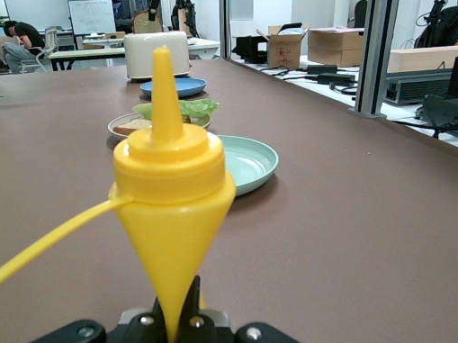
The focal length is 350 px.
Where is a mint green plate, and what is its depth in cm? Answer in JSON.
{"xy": [252, 161], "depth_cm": 51.2}
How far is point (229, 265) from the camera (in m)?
0.317
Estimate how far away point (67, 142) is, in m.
0.659
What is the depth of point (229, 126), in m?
0.713
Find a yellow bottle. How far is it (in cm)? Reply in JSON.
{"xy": [178, 184], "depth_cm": 10.2}
